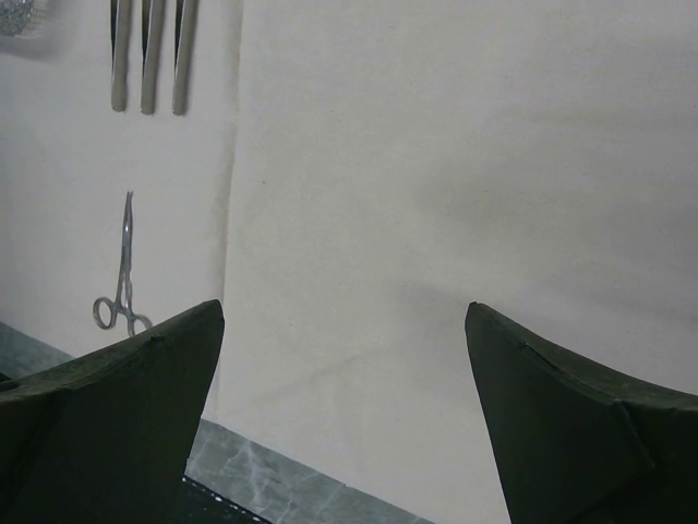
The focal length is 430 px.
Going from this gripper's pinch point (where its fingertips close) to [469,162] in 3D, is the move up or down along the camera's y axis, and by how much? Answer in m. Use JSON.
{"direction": "up", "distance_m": 0.069}

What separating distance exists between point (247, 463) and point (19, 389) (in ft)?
0.981

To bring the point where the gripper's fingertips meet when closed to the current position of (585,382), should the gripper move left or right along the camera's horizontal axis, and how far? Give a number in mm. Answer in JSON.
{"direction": "right", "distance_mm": 47}

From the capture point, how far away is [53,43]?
31.7cm

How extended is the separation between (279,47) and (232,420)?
0.875 ft

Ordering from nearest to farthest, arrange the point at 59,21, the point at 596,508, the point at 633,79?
1. the point at 596,508
2. the point at 633,79
3. the point at 59,21

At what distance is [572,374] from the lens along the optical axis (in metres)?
0.083

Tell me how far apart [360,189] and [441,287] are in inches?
2.86

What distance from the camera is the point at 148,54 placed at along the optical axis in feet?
0.933

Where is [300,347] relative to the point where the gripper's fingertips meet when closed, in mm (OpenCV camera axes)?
(-33, 41, 140)

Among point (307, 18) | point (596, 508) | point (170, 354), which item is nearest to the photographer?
point (596, 508)

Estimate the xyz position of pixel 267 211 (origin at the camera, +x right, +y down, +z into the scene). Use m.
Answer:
(-0.058, -0.031, 0.276)

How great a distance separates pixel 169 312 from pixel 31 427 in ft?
0.937

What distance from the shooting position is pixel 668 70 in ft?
0.598

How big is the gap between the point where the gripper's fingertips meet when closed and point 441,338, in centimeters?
11.7

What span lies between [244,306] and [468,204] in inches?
6.60

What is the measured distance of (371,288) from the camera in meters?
0.259

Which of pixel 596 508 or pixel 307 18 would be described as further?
pixel 307 18

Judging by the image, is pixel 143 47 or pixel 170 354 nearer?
pixel 170 354

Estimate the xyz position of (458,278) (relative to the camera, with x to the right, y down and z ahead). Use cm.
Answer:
(5.6, 1.1, 23.7)

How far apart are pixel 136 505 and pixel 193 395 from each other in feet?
0.113

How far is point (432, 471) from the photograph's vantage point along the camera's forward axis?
271 mm

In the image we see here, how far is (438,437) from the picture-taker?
0.264 m

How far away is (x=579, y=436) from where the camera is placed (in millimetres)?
73

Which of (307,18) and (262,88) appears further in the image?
(262,88)

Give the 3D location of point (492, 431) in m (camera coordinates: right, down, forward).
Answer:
(0.038, 0.049, 0.121)

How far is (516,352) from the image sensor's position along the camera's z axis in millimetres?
101
